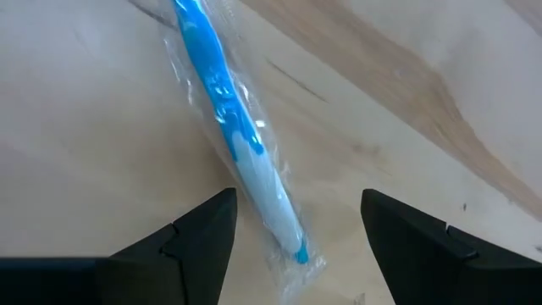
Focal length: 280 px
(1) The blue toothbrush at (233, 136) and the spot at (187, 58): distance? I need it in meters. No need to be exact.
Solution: Approx. 0.03 meters
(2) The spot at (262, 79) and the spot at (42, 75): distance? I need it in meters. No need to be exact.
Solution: Approx. 0.08 meters
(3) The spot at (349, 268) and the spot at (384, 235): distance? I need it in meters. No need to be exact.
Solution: Approx. 0.07 meters
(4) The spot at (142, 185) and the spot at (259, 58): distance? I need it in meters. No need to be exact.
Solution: Approx. 0.07 meters
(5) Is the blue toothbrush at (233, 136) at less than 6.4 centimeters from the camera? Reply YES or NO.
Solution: NO
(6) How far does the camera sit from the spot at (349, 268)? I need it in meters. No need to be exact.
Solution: Approx. 0.14 meters
